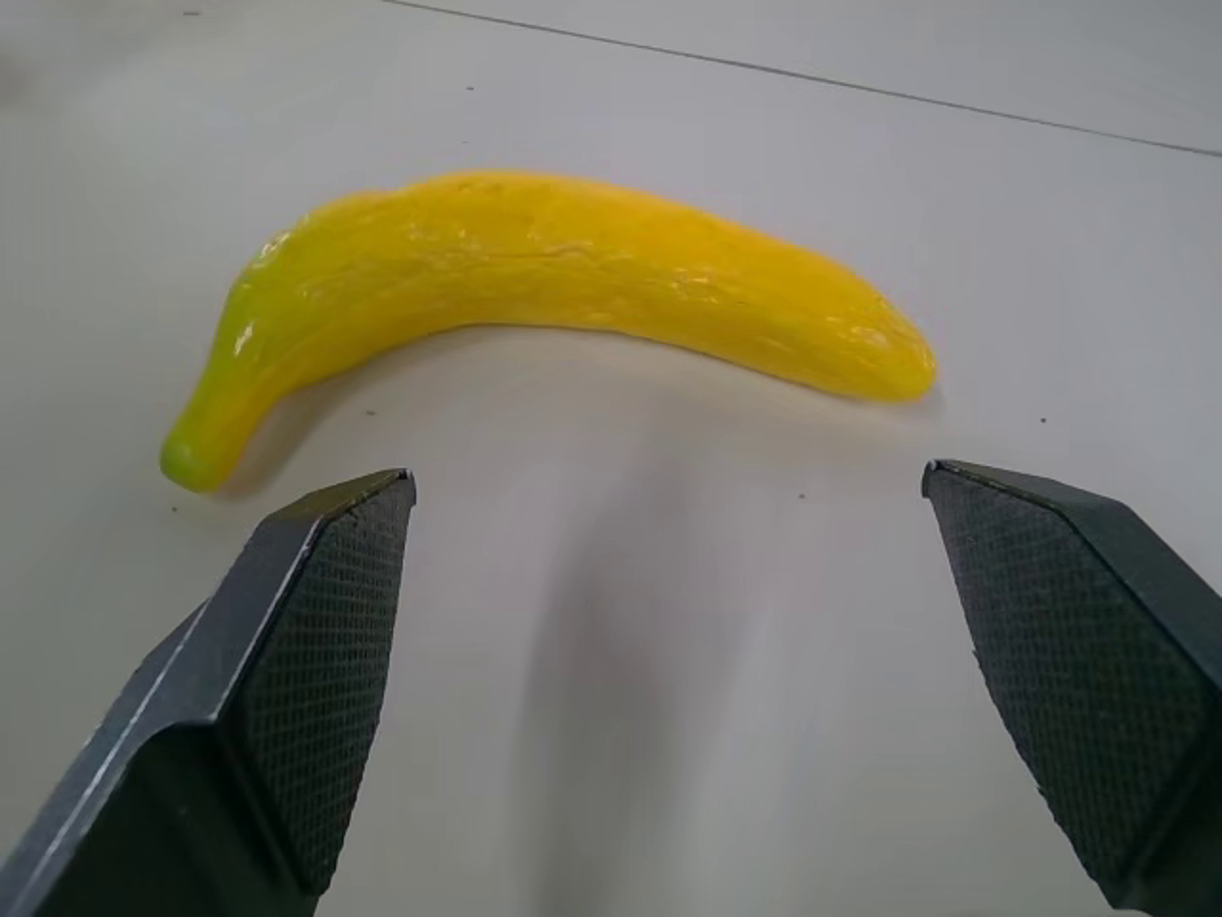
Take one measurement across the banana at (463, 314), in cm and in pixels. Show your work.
Real size ≈ 13.0 cm
Endpoints: (213, 347), (841, 265)
Apparent size = √((841 − 213)² + (347 − 265)²) = 633 px
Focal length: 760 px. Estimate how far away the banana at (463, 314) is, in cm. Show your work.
Depth = focal length × real size / apparent size = 760 × 13.0 / 633 = 15.6 cm
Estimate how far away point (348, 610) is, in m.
0.07
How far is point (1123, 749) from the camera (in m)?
0.06
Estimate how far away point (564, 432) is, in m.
0.16
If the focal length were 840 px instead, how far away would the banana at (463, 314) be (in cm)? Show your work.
Depth = focal length × real size / apparent size = 840 × 13.0 / 633 = 17.3 cm
